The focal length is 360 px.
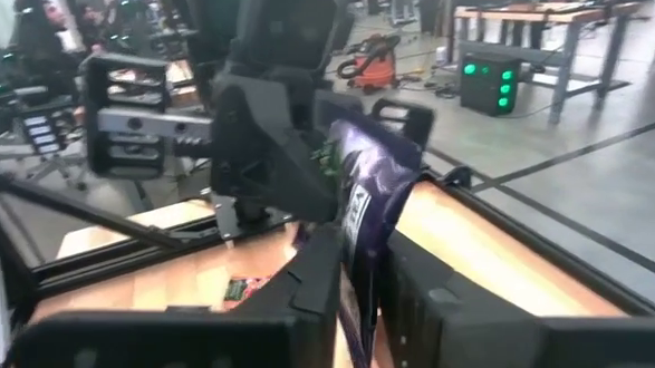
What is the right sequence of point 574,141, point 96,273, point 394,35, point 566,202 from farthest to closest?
point 394,35
point 574,141
point 566,202
point 96,273

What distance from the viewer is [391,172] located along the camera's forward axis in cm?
9.2

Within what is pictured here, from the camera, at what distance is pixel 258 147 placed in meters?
0.17

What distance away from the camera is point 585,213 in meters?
2.11

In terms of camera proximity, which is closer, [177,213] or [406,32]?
[177,213]

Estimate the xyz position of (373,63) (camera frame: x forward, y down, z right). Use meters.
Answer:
(4.654, -1.564, 0.590)

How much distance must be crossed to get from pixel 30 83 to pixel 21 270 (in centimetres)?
168.6

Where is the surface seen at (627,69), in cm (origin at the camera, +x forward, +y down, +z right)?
(406.5, -129.3, 339.4)

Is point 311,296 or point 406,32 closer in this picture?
point 311,296

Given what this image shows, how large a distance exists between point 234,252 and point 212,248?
0.05 metres

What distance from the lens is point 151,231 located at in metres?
0.58

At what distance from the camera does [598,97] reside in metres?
3.73

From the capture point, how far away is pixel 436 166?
2795mm

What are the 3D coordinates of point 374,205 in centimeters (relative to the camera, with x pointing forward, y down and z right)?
(9.3, 0.6, 1.2)

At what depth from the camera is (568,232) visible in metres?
1.98

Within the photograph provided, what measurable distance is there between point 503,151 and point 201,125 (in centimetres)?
311.5

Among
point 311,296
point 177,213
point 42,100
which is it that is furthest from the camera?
point 42,100

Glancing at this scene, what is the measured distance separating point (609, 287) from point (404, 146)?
51.8 cm

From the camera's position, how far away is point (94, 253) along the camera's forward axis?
606mm

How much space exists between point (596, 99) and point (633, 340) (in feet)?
15.24

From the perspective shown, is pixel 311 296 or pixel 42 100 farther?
pixel 42 100

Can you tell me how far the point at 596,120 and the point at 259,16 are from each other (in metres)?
3.94

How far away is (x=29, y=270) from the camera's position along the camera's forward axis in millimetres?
543
